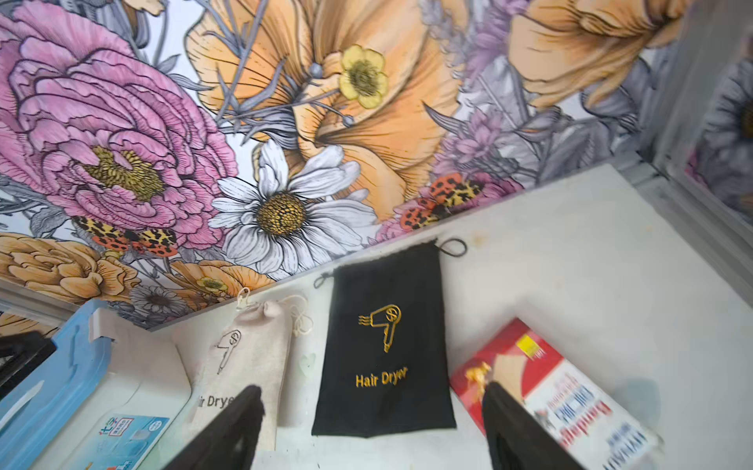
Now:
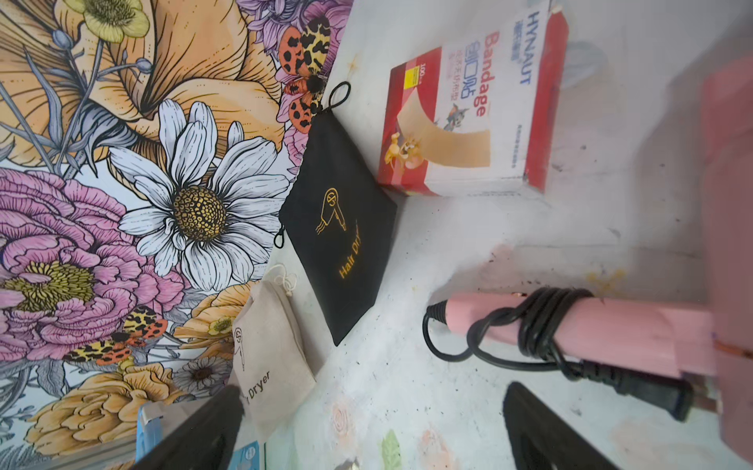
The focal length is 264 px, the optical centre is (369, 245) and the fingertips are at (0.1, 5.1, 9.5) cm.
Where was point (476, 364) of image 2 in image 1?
out of view
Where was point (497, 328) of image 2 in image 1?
out of view
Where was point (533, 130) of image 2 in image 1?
out of view
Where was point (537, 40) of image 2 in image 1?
[632, 455]
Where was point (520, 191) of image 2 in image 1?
out of view
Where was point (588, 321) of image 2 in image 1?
out of view
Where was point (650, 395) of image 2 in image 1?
out of view
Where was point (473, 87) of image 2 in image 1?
[568, 419]
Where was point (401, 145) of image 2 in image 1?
[486, 379]
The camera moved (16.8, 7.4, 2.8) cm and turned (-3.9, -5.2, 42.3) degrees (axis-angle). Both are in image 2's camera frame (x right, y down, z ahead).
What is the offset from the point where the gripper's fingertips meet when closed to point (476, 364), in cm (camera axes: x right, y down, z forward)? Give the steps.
Same point in image 1: out of view, so can't triangulate
Estimated depth ≈ 22.6 cm
Right of the camera ≈ 9.2 cm
Down from the camera ≈ 9.5 cm
From the fingertips = (right, down, depth) - fingertips = (9.2, 9.5, 22.6) - (0.1, 5.1, 9.5) = (9.1, 4.4, 13.1) cm
Would closing now pinch that exact spot? no
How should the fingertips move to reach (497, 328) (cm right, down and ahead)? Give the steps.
Same point in image 1: out of view, so can't triangulate
Estimated depth ≈ 17.6 cm
Right of the camera ≈ 8.5 cm
Down from the camera ≈ 5.1 cm
From the fingertips = (right, down, depth) - fingertips = (8.5, 5.1, 17.6) - (0.1, 5.1, 9.5) = (8.4, 0.0, 8.1) cm
Would closing now pinch that exact spot? no
